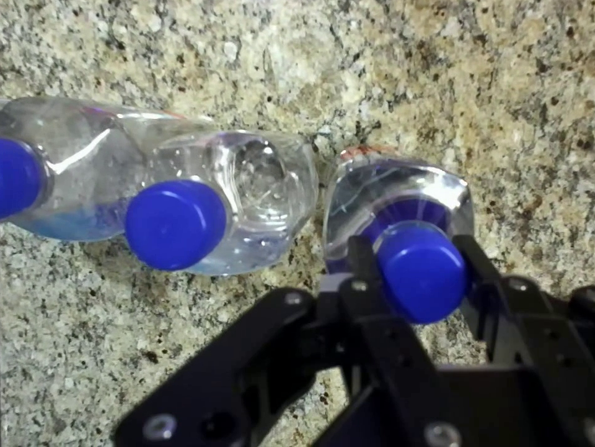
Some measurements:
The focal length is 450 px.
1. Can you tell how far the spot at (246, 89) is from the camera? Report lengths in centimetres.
32.0 centimetres.
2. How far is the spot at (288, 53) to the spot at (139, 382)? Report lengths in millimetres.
280 millimetres.
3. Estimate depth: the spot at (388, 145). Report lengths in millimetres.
311 millimetres.
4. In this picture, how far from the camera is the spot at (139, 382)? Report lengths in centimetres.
37.8 centimetres.
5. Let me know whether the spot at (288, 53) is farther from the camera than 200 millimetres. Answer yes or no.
Yes.
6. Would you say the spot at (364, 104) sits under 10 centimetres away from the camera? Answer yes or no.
No.
